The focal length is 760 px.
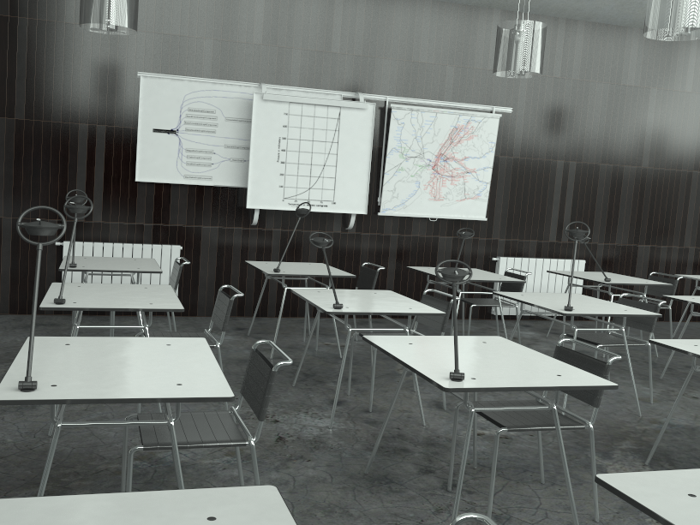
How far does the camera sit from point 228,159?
7.15 metres

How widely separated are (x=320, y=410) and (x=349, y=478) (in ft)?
3.37

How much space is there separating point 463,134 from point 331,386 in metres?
3.65

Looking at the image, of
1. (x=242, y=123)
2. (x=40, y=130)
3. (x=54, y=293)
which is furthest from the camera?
(x=242, y=123)

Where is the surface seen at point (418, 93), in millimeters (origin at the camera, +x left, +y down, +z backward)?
(-694, -1713, -7712)

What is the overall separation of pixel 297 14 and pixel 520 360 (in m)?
5.12

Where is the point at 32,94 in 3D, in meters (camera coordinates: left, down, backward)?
(2.81, -1.49, -6.61)

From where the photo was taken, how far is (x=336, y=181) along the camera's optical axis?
7.31 metres

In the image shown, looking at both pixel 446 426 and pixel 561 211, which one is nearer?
pixel 446 426

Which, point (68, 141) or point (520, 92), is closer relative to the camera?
point (68, 141)

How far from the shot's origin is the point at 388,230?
777 cm

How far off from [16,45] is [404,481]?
17.3 feet

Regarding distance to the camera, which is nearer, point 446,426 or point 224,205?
point 446,426

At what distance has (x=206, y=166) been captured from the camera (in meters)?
7.10

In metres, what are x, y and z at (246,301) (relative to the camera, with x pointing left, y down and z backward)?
(1.02, 0.38, -7.42)

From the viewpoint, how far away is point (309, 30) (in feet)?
24.0

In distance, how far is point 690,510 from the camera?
1.71 meters

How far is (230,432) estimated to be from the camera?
2.76 m

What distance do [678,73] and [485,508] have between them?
6.94m

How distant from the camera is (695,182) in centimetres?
884

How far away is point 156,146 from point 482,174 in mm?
3302

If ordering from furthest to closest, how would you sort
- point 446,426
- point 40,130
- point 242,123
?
1. point 242,123
2. point 40,130
3. point 446,426

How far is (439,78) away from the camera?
306 inches
